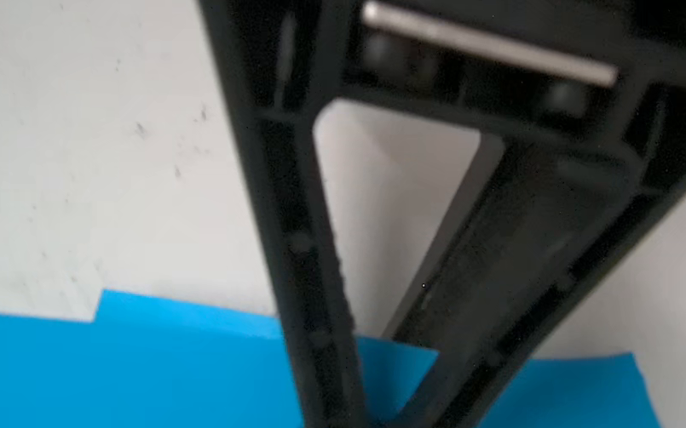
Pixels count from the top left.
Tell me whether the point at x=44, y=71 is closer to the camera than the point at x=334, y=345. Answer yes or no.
no
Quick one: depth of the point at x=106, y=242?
about 136 mm
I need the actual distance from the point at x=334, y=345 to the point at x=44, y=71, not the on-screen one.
about 130 mm
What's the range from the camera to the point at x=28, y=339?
about 118 mm
